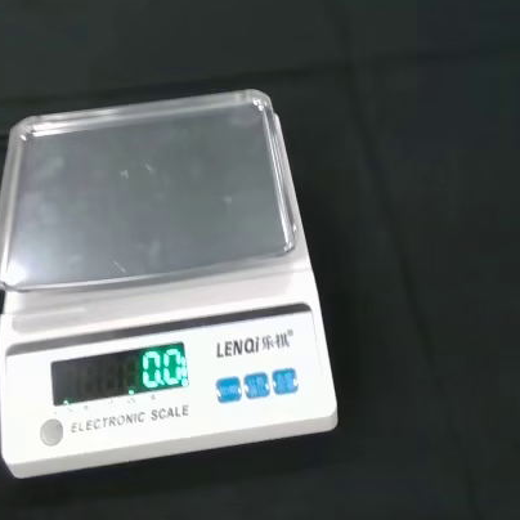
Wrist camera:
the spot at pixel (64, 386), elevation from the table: 1.4 inches
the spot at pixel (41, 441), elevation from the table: 1.0 inches
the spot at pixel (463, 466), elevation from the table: 0.0 inches
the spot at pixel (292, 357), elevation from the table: 1.4 inches
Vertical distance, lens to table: 16.5 inches
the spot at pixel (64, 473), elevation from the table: 0.0 inches
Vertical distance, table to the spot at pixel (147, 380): 1.4 inches
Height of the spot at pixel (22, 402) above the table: 1.4 inches
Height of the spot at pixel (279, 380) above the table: 1.2 inches
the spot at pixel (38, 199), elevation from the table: 2.7 inches
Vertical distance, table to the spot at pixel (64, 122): 2.7 inches
